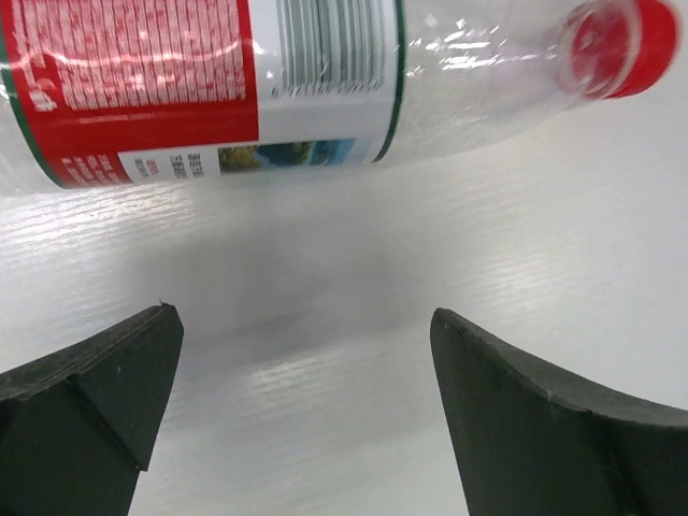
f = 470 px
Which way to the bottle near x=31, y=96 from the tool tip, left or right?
Left for the bottle near x=31, y=96.
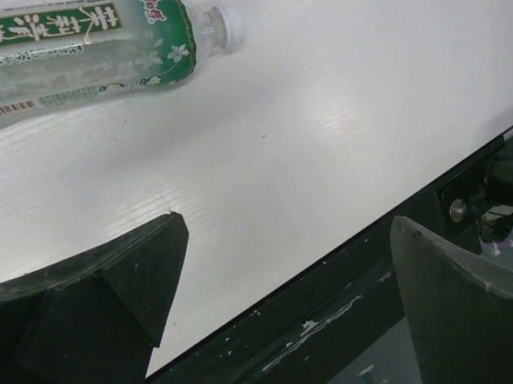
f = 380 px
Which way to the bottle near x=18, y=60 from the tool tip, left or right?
Left for the bottle near x=18, y=60.
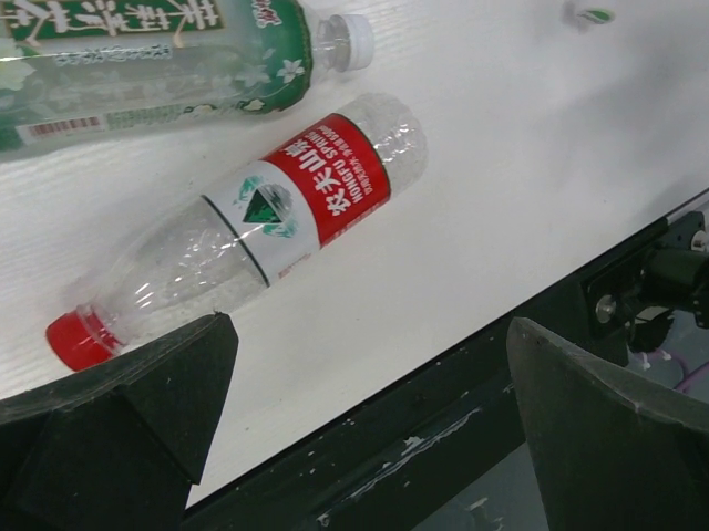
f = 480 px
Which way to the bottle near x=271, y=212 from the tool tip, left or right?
Left for the bottle near x=271, y=212.
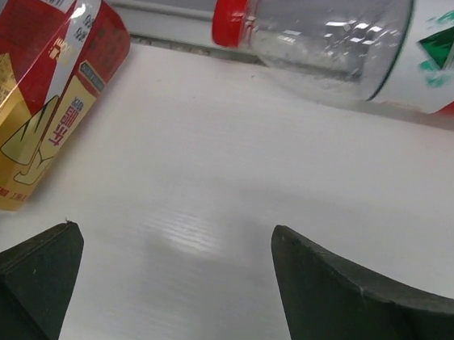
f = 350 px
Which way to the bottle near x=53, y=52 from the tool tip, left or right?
Left for the bottle near x=53, y=52.
